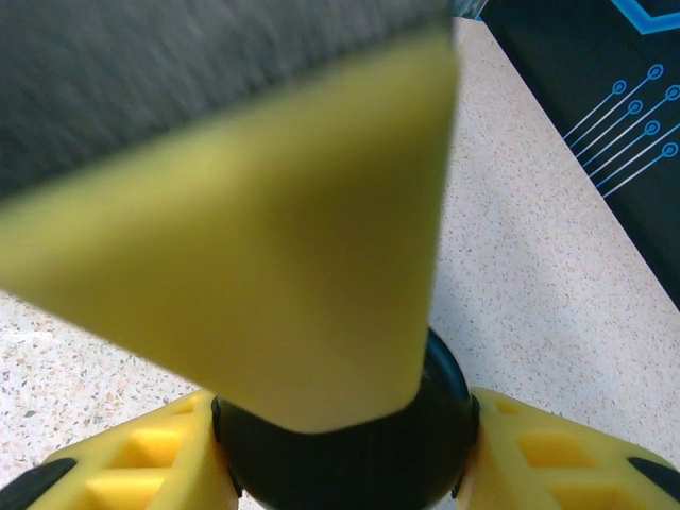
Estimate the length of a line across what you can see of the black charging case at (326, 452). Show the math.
True size ≈ 4.8 cm
Opposite edges: (234, 481), (478, 405)
Size in pixels = √((478 − 234)² + (481 − 405)²) = 256 px
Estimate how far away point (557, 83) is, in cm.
63.3
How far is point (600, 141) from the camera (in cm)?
58.1
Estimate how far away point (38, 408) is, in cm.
24.1
